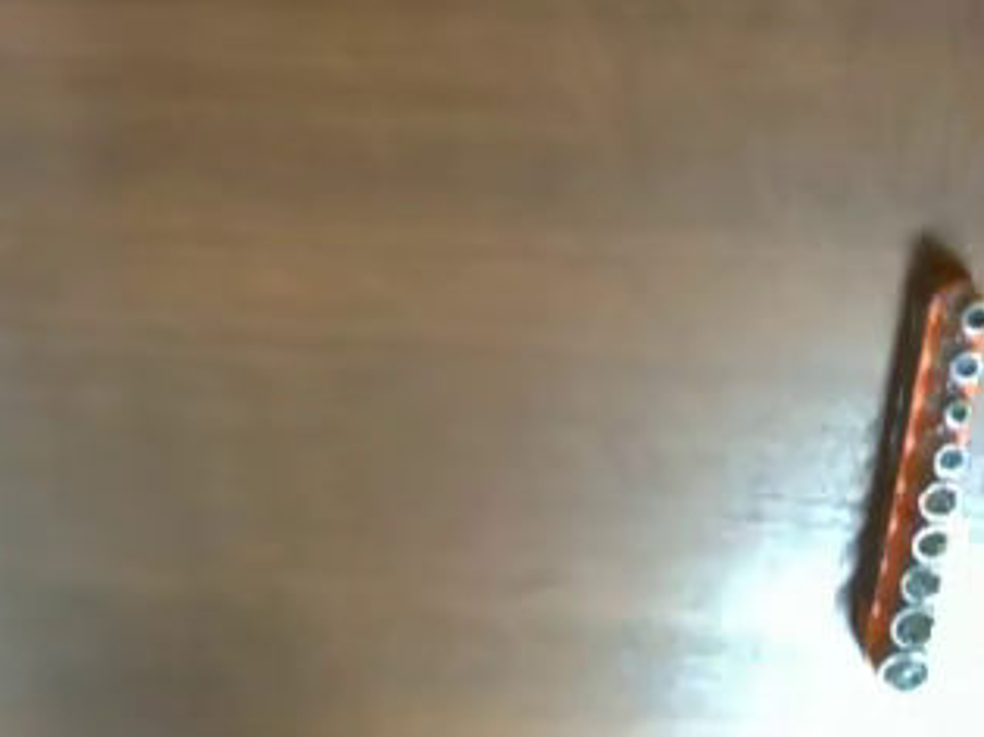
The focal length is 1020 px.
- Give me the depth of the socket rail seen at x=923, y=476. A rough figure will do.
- It's roughly 0.28m from the lens.
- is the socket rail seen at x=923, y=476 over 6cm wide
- no
